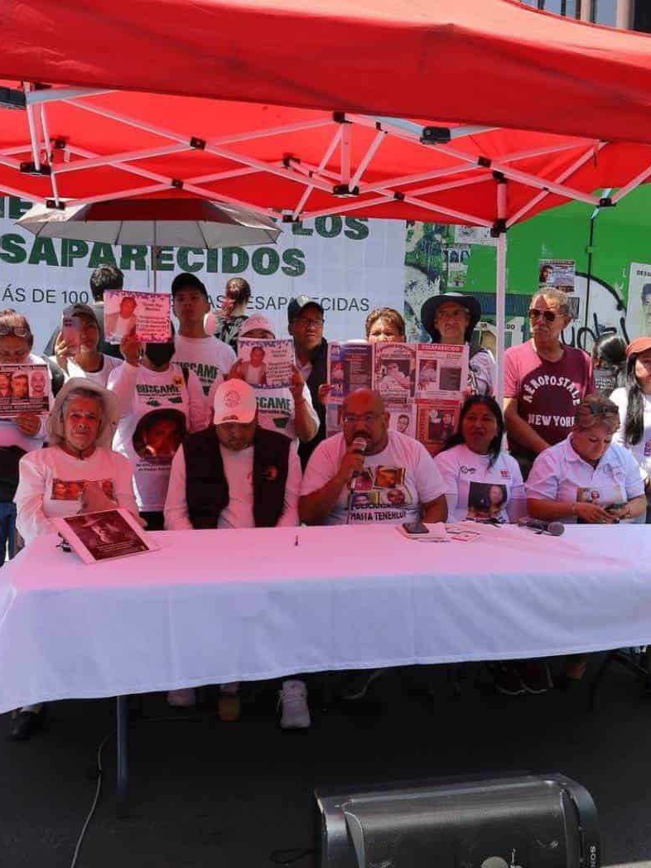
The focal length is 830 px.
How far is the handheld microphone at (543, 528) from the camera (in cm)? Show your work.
Edges: (516, 523), (564, 529)
Real size across the line of sight ≈ 19.9 cm
Size in the image = √((564 - 516)² + (529 - 523)²) = 48 px
Distance = focal length · real size / size in the image = 830 · 19.9 / 48 = 344.1 cm
